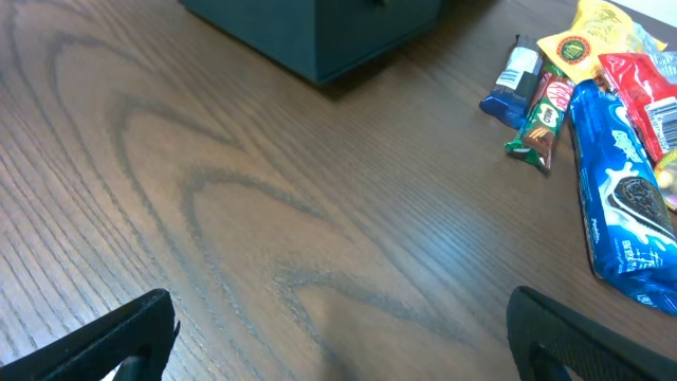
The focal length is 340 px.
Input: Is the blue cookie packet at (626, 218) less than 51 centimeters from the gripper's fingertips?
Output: yes
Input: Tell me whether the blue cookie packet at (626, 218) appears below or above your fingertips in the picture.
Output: above
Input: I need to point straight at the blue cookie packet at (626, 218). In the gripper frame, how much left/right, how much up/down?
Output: right: 17.6 centimeters, down: 3.1 centimeters
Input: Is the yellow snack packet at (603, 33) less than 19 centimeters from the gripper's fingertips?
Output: no
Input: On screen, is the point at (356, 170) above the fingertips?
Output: yes
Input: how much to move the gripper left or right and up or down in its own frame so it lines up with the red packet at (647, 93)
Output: right: 26.3 centimeters, up: 2.5 centimeters
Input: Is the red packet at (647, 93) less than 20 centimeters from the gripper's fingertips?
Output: no
